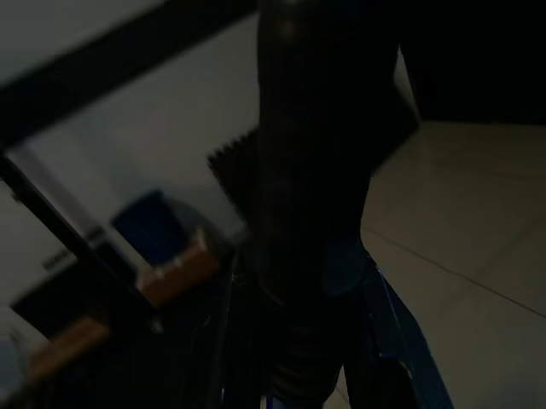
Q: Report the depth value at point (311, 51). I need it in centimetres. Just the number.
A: 5.6
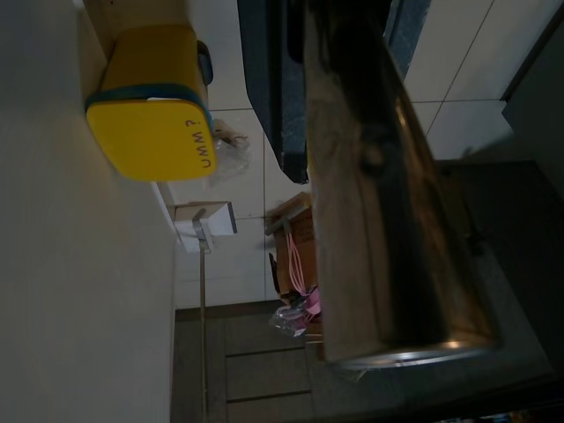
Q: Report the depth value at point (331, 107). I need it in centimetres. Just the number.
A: 6.8
